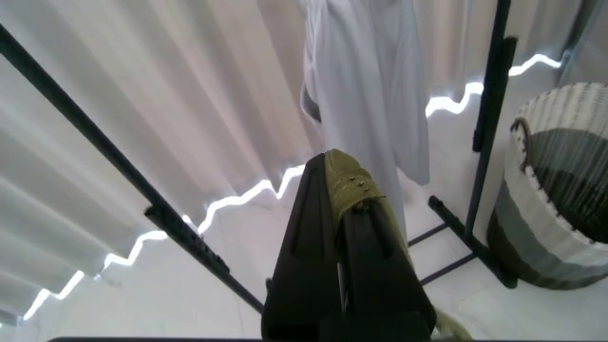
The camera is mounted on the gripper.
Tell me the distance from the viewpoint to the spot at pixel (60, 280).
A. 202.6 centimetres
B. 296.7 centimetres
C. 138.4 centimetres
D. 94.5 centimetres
C
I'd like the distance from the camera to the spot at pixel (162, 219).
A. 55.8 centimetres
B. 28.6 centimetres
A
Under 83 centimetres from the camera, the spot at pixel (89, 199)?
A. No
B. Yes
A
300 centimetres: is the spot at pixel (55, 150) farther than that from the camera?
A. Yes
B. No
B
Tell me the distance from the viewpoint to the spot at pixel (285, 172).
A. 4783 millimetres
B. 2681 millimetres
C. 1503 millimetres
C
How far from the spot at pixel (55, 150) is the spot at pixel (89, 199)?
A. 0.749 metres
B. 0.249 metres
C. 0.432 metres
B
